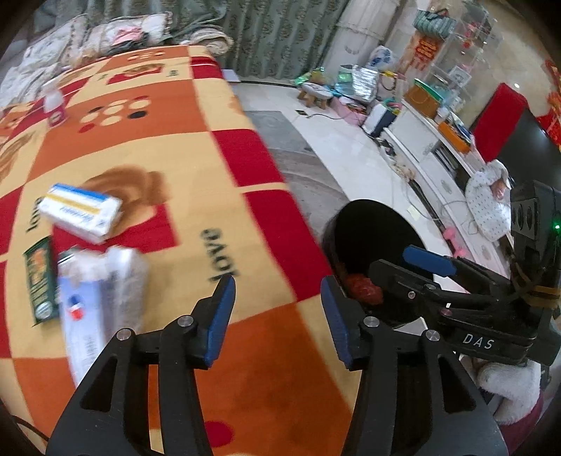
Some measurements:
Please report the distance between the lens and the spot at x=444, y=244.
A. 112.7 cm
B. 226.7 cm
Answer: A.
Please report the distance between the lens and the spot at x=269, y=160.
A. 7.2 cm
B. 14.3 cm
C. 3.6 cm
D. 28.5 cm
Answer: D.
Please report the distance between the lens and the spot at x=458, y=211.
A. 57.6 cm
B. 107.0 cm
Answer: B.
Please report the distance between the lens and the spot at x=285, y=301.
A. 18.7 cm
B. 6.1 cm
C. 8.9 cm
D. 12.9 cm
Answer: A.
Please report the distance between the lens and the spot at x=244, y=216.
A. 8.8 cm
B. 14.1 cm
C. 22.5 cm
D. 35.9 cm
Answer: C.
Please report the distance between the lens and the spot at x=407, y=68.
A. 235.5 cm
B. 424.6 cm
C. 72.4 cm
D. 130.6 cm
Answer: D.
